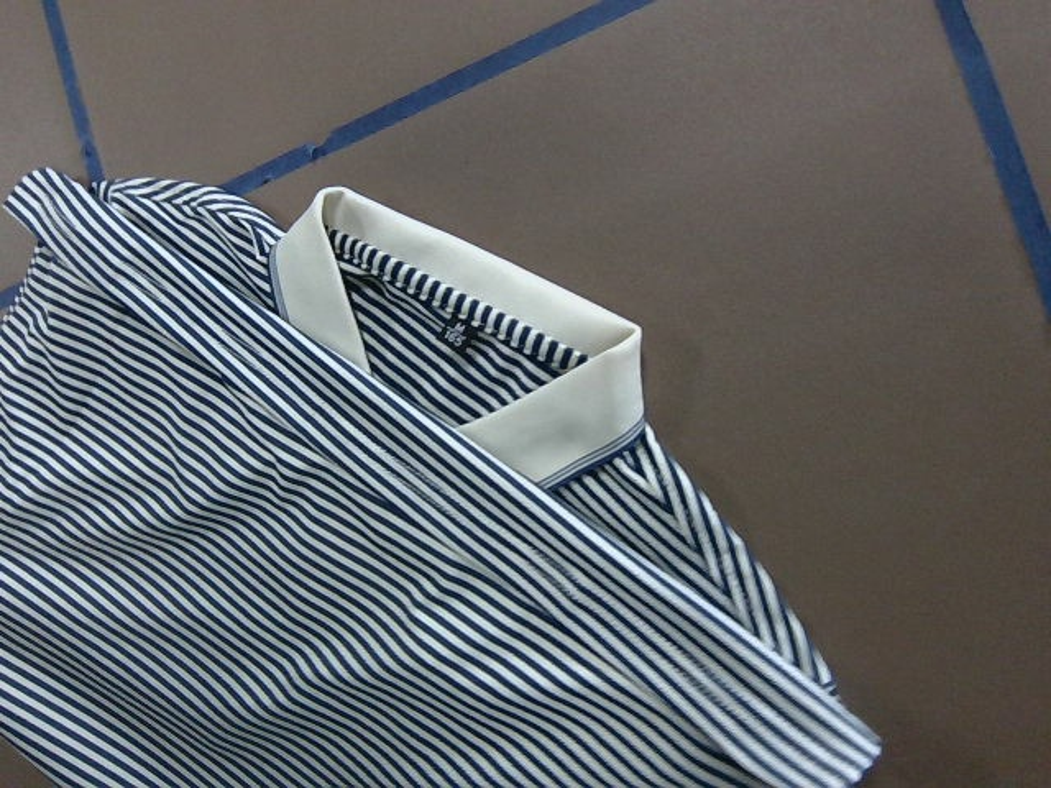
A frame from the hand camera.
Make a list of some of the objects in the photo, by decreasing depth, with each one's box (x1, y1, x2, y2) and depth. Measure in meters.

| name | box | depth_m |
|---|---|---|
| blue tape | [43, 0, 105, 182] | 0.392 |
| blue tape | [222, 0, 654, 194] | 0.338 |
| striped polo shirt | [0, 169, 879, 788] | 0.310 |
| blue tape | [936, 0, 1051, 318] | 0.272 |

